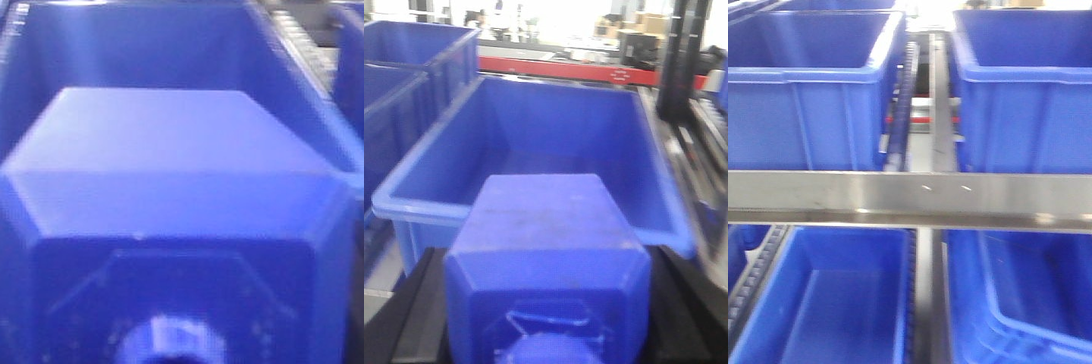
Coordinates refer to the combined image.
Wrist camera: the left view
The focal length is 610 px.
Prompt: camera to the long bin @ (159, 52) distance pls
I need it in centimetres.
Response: Approximately 87.7 centimetres.

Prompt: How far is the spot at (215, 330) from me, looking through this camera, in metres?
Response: Approximately 0.075 metres.

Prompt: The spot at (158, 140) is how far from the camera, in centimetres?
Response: Approximately 9.6 centimetres.

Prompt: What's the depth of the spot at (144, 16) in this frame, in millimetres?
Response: Approximately 852 millimetres.

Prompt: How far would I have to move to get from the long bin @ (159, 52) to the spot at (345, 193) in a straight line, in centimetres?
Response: Approximately 82.0 centimetres.

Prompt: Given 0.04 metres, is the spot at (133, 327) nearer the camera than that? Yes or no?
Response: No.

